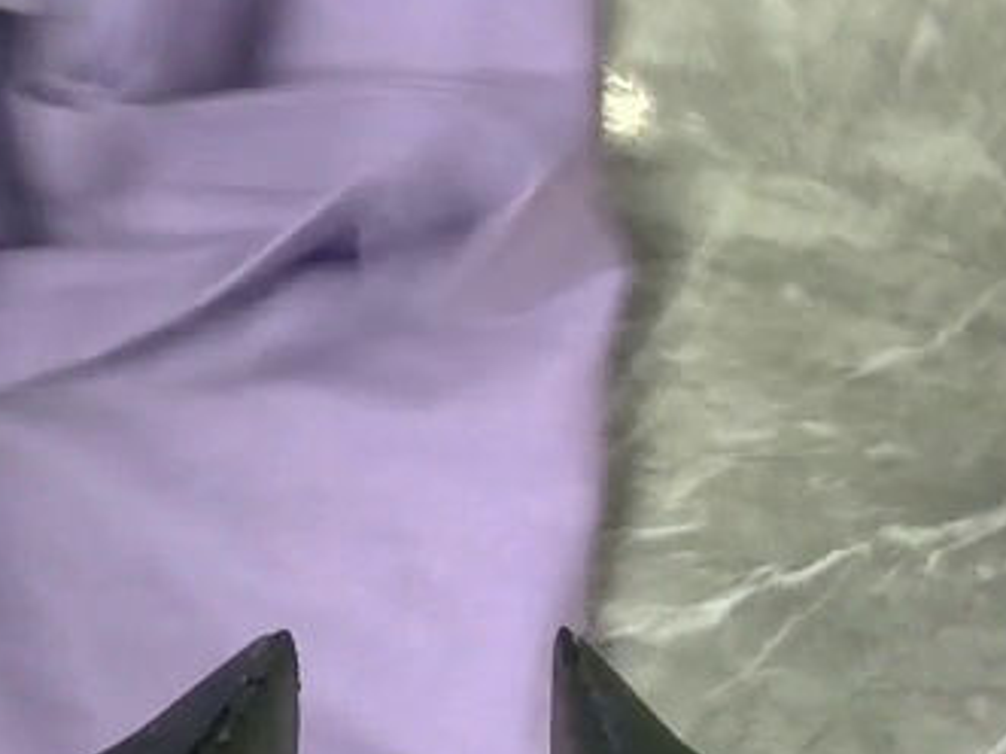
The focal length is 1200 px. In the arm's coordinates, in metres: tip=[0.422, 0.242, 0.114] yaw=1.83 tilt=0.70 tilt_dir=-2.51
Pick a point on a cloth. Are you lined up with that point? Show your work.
Cloth: pixel (110, 284)
Where the gripper would land, going straight down: (580, 507)
Offset right in the image ≈ -0.097 m
Offset up in the image ≈ 0.043 m
Image right, in the arm's axes = (cos(yaw), sin(yaw)) = (cos(1.83), sin(1.83)) = (-0.256, 0.967)
Image up, in the arm's axes = (-sin(yaw), cos(yaw)) = (-0.967, -0.256)
Move = offset right · image right + offset up · image up = -0.097 · (-0.256, 0.967) + 0.043 · (-0.967, -0.256) = (-0.017, -0.105) m
New position = tip + move = (0.422, 0.242) + (-0.017, -0.105) = (0.405, 0.137) m
Distance to move = √((-0.017)² + (-0.105)²) = 0.106 m
Lined up (within 0.02 m)? 0.106 ≥ 0.02, so no
